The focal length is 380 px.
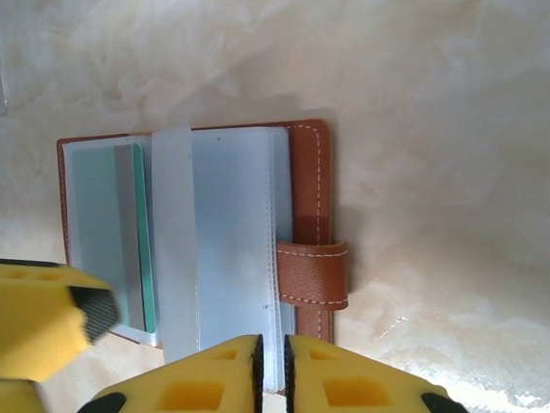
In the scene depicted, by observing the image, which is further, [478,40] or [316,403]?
[478,40]

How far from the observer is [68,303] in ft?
0.44

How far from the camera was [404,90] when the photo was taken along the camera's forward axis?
0.380 ft

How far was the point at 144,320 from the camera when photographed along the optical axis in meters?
0.17

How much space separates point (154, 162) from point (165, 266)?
0.137ft

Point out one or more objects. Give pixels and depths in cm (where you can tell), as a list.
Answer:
- card holder (306,196): 12.9 cm
- strap (312,276): 12.0 cm
- clear pocket leaf (229,236)
- teal card (139,236): 16.3 cm

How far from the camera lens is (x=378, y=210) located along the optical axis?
0.12 metres

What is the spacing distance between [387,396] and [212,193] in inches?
3.43

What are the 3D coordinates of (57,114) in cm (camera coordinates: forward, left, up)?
(21.2, 12.3, 5.2)

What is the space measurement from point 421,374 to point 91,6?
218mm

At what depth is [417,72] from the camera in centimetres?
11.3

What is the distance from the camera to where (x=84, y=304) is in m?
0.14

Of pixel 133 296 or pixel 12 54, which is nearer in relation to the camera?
pixel 133 296

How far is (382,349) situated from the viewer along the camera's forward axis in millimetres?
128

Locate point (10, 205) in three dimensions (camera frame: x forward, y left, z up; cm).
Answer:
(25.2, 17.9, 0.1)

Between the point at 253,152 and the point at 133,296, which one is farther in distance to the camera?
the point at 133,296

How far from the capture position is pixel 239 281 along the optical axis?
131 millimetres

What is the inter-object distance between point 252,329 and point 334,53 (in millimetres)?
98
